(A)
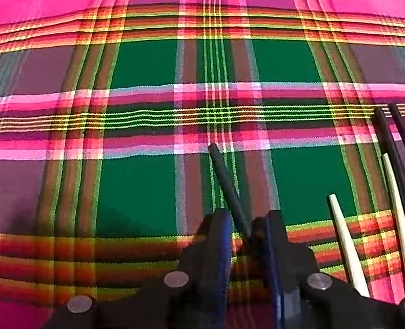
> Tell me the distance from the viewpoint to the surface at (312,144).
14.7 centimeters
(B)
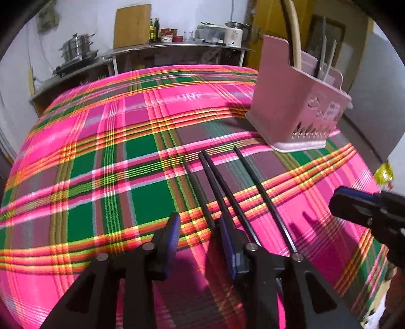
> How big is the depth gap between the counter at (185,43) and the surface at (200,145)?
63.8 centimeters
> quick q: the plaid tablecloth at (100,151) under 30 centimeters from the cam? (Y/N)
Y
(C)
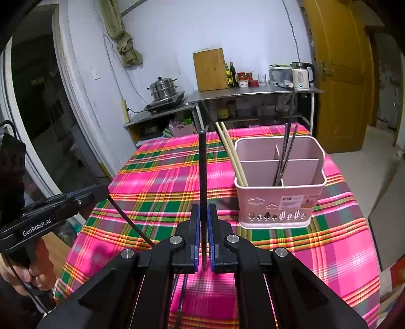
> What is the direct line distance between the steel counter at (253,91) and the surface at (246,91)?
6.5 centimeters
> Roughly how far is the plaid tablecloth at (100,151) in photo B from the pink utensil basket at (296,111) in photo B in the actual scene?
24.1 centimeters
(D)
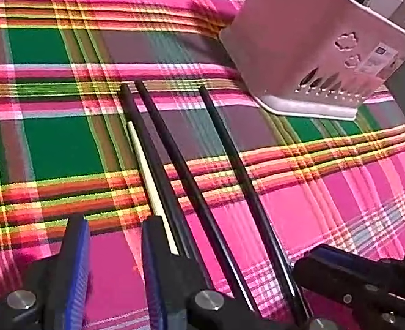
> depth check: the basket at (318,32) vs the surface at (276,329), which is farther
the basket at (318,32)
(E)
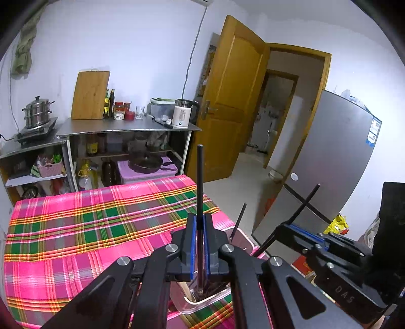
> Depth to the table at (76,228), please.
30.8 centimeters
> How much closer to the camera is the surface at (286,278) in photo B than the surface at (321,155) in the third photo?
13.6 centimeters
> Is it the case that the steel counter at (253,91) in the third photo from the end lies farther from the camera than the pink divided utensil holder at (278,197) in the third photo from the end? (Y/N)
Y
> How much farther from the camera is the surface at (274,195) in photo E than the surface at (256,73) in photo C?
87.3 centimeters
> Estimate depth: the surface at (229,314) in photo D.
8.0 centimeters
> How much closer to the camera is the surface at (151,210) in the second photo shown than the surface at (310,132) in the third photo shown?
103.8 centimeters
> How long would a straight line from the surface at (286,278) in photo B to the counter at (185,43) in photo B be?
128.7 centimeters
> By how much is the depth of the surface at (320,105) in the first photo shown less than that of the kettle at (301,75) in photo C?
71.6 centimeters
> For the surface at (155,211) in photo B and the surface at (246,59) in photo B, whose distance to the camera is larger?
the surface at (246,59) in photo B
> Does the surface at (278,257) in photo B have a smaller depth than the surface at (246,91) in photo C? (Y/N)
Y
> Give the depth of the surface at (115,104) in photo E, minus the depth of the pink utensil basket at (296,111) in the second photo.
101.4 centimeters
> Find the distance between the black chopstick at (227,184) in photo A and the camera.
13.7 centimeters
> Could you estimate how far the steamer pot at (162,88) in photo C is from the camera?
127.3 centimeters
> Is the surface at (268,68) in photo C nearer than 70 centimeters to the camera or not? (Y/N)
N
